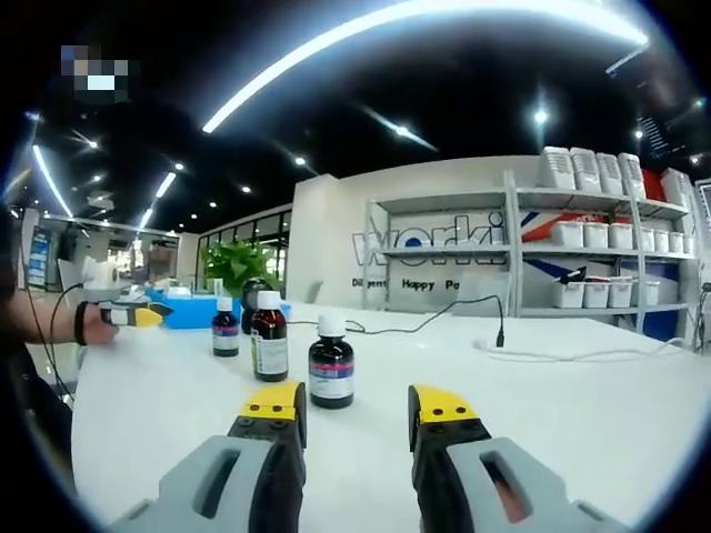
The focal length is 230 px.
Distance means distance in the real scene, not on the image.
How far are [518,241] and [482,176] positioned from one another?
3.908 feet

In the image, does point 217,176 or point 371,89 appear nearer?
point 371,89

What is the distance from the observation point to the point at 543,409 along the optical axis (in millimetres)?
161

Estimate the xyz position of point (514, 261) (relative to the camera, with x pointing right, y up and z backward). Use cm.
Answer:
(127.1, 10.3, -170.5)

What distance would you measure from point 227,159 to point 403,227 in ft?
10.113

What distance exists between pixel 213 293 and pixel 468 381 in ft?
2.199

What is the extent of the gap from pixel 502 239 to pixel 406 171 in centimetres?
155.2

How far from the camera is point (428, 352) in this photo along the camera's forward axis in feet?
1.426

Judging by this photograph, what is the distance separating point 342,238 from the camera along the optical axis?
10.874ft

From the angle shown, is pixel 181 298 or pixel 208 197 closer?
pixel 181 298

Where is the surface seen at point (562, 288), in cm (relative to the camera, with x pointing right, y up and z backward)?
(169.5, -12.5, -148.7)

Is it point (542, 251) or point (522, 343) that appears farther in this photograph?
point (542, 251)

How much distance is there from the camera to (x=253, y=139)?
2.707 meters

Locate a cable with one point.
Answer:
[578,353]

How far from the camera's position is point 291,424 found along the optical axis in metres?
0.066

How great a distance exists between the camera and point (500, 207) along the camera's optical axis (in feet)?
7.589

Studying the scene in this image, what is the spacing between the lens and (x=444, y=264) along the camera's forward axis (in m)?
2.621

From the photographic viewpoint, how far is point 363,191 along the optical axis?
3251mm
